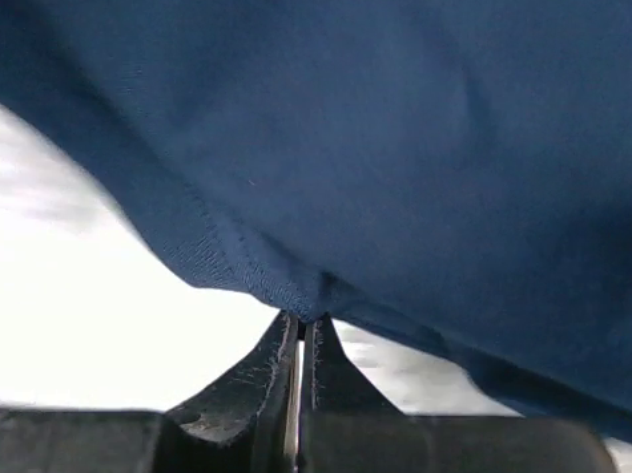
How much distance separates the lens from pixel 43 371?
238mm

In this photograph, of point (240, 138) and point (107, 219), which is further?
point (107, 219)

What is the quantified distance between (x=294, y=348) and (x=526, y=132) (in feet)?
0.330

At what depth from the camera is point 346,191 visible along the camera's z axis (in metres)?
0.164

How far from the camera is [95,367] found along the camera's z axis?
23.4 centimetres

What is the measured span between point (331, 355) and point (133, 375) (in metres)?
0.157

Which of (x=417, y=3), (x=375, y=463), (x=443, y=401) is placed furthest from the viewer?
(x=443, y=401)

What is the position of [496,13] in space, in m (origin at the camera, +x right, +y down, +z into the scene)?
(0.052, -0.064, 0.151)

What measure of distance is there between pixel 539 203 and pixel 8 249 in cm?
22.0

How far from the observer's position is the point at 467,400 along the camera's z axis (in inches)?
8.40

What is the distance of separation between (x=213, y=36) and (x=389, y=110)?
5.8 centimetres

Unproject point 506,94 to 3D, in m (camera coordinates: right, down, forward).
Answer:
(0.057, -0.042, 0.157)

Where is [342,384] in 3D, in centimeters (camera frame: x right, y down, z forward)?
(0.5, 2.6, 9.0)

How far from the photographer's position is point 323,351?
0.354 ft

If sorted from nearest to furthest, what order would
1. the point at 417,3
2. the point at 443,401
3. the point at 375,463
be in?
the point at 375,463 → the point at 417,3 → the point at 443,401

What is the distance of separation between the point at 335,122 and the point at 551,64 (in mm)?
65

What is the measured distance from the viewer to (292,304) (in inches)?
5.86

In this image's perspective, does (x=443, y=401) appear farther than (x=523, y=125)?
Yes

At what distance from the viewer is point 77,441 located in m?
0.033

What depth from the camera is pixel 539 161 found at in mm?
162

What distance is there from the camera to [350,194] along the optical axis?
16.4 cm

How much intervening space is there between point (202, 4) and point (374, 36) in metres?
0.052

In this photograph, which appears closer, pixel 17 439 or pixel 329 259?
pixel 17 439
